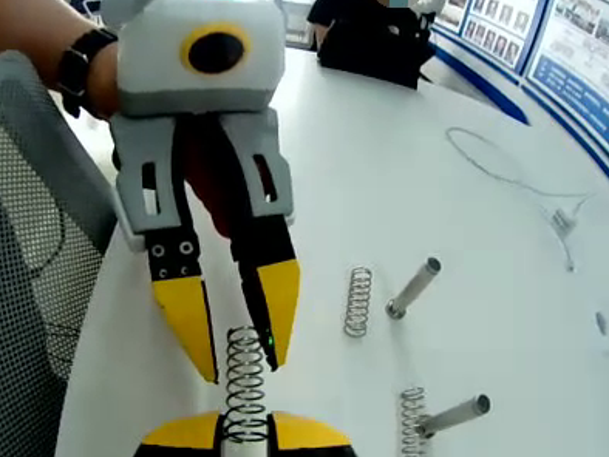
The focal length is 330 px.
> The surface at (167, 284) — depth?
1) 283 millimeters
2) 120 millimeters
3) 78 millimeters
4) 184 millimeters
2) 120 millimeters
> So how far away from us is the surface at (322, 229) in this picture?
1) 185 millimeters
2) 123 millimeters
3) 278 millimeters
3) 278 millimeters
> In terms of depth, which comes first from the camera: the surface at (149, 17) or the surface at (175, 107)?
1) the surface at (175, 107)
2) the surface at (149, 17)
2) the surface at (149, 17)
